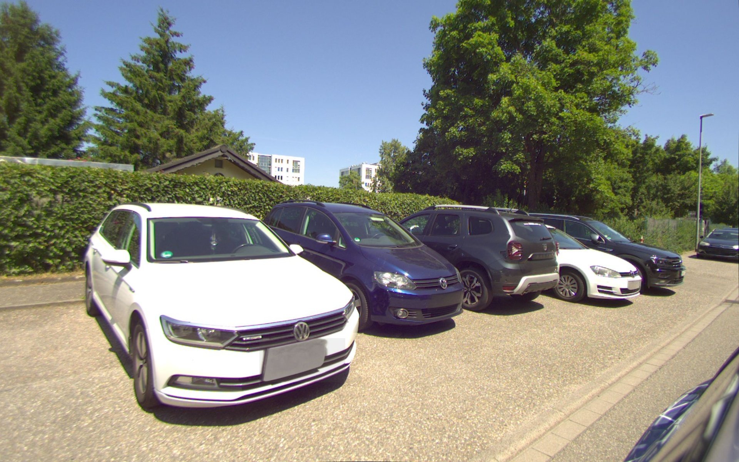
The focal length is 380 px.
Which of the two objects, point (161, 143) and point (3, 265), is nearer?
point (3, 265)

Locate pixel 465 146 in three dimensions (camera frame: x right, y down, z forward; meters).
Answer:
(4.69, -3.57, 17.78)

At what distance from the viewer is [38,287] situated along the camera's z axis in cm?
605

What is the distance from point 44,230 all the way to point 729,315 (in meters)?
12.6

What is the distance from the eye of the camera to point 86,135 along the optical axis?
20048 millimetres

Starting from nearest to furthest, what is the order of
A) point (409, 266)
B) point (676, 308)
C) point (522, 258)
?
1. point (409, 266)
2. point (522, 258)
3. point (676, 308)

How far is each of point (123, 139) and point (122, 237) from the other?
1670 cm

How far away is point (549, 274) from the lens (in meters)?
6.17

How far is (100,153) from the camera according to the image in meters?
18.1

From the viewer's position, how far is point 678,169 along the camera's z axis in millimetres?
54065

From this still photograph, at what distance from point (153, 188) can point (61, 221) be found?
1552 mm

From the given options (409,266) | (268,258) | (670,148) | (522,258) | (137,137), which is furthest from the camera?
(670,148)

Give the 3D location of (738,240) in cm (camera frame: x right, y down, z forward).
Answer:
(1748, 61, 1790)

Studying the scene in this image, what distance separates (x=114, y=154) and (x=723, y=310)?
22.4 meters

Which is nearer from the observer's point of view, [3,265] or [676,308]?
[3,265]

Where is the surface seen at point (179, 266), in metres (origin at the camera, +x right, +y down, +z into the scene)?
(-1.56, 0.32, 3.22)

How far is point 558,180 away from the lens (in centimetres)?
2005

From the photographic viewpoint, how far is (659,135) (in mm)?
51962

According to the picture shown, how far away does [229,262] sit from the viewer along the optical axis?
3.45 m

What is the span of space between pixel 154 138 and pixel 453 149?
46.8 feet

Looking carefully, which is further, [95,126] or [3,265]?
[95,126]

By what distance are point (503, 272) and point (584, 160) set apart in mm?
15561

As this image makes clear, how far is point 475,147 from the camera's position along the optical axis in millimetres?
17522
